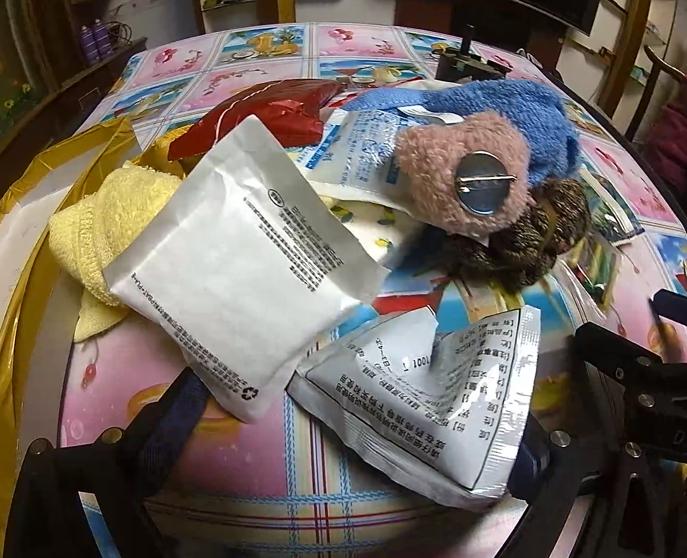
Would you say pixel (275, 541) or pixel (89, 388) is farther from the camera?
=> Pixel (89, 388)
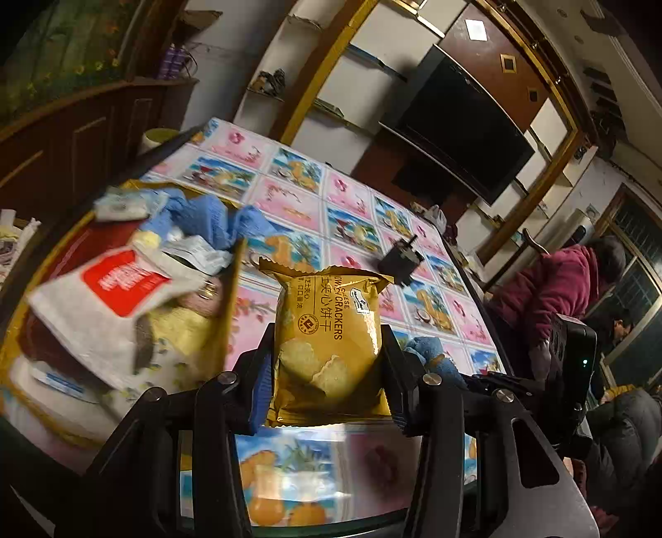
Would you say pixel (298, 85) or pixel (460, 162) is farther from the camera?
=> Pixel (460, 162)
